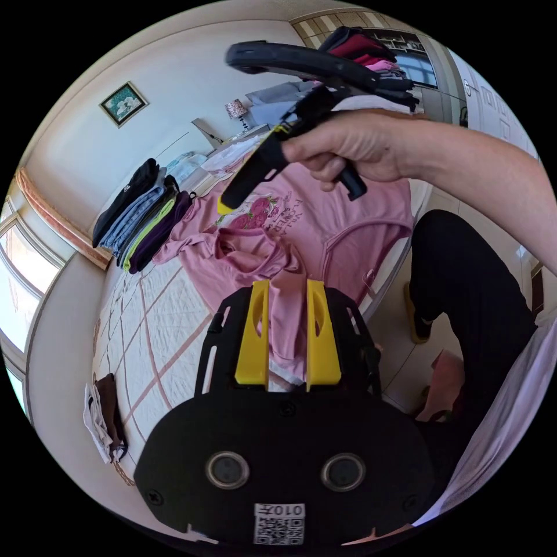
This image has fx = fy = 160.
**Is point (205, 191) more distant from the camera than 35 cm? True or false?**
True

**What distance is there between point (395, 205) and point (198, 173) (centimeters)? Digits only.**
135.0

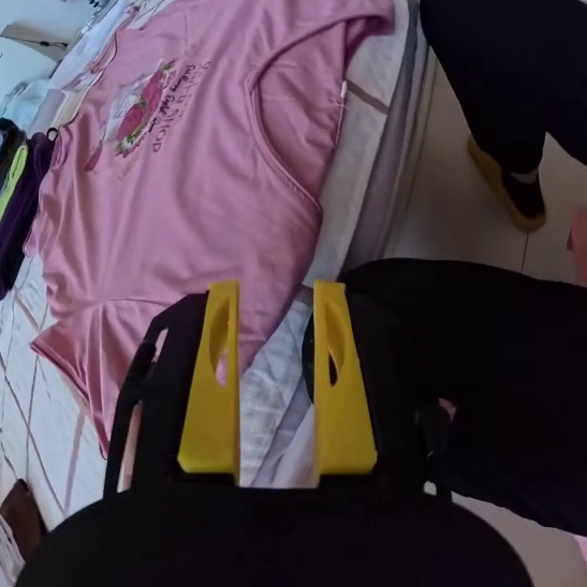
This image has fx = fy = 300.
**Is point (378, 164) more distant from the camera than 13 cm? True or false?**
True

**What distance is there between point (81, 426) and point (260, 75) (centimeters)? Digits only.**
38.0

